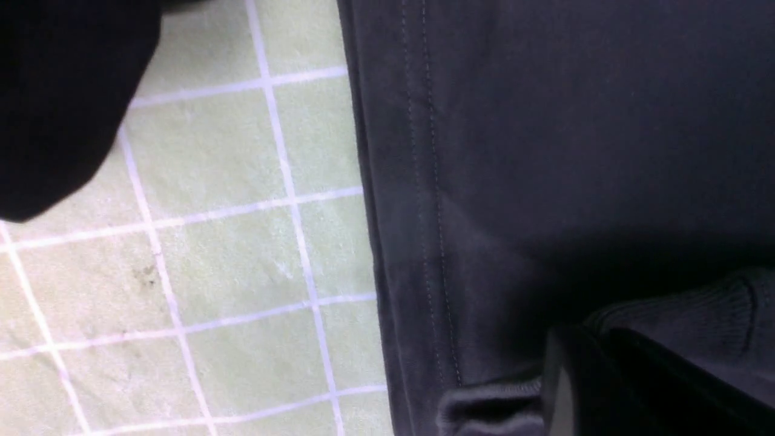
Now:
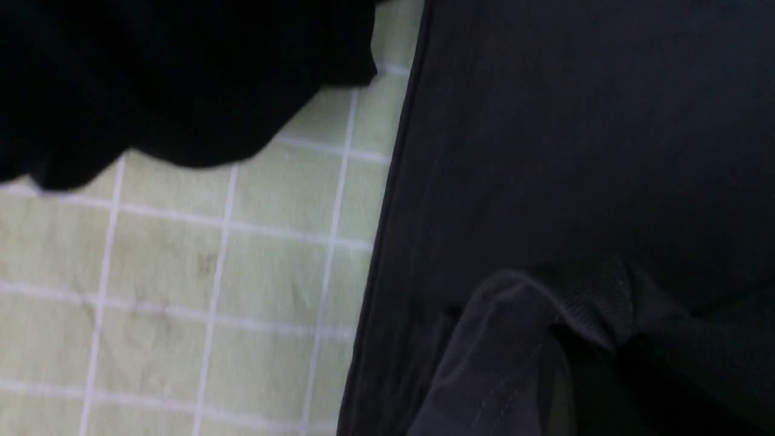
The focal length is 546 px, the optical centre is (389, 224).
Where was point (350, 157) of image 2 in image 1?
[275, 87]
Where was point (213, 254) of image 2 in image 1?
[150, 264]
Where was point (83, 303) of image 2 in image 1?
[34, 355]
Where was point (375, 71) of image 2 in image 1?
out of view
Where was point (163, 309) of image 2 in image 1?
[122, 336]
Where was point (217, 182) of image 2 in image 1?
[115, 179]
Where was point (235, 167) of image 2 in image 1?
[128, 152]
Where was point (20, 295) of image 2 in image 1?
out of view
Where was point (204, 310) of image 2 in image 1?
[170, 324]
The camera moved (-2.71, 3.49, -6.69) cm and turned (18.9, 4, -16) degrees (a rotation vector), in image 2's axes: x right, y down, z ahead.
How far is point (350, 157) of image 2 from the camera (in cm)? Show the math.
Match in image 1: (275, 87)
Lens distortion: small
With the camera's turn undone = (275, 87) rotated by (-18.9, -4, 16) degrees = (256, 236)
Shift in x = 256 - 350 = -94 px
Pixels from centre = 256 - 389 = -133 px
Depth = (focal length * move right - pixels from centre * move ahead) / shift = (546 * (-2.71) - (-133) * (-6.69)) / (-94) = (-1479.66 - 889.77) / (-94) = -2369.43 / (-94) = 25.2 cm
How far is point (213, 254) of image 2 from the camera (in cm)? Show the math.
Match in image 1: (150, 264)
Lens distortion: small
With the camera's turn undone = (150, 264) rotated by (-18.9, -4, 16) degrees = (58, 376)
Shift in x = 58 - 213 = -155 px
Pixels from centre = 58 - 389 = -331 px
Depth = (focal length * move right - pixels from centre * move ahead) / shift = (546 * (-2.71) - (-331) * (-6.69)) / (-155) = (-1479.66 - 2214.39) / (-155) = -3694.05 / (-155) = 23.8 cm
